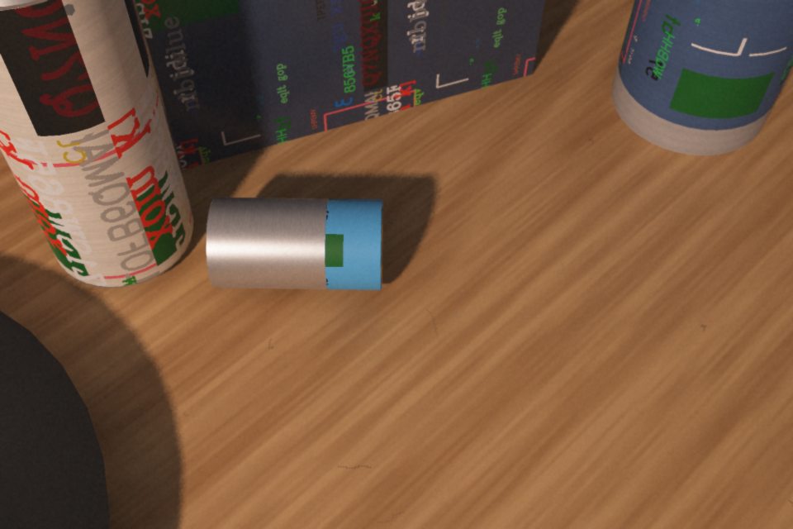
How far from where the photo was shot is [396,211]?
1.163 ft

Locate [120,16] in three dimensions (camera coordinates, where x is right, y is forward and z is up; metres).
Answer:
(-0.078, 0.252, 0.070)

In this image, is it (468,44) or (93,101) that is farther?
(468,44)

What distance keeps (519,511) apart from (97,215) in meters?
0.17

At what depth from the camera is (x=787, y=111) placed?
38.9 centimetres

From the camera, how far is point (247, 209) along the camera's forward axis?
1.024 feet

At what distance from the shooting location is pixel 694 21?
0.33m

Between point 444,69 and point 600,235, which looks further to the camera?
point 444,69

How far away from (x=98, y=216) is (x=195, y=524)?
105 mm

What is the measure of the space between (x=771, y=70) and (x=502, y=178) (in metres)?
0.11

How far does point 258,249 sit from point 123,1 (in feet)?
0.31

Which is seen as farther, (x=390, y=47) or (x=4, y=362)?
(x=390, y=47)

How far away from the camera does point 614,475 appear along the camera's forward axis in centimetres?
29.0

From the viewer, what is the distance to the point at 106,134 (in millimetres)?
269

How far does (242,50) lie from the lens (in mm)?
329

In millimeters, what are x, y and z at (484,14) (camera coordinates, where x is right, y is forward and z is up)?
(36, 361, 101)

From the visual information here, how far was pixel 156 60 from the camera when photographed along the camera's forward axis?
31.9cm
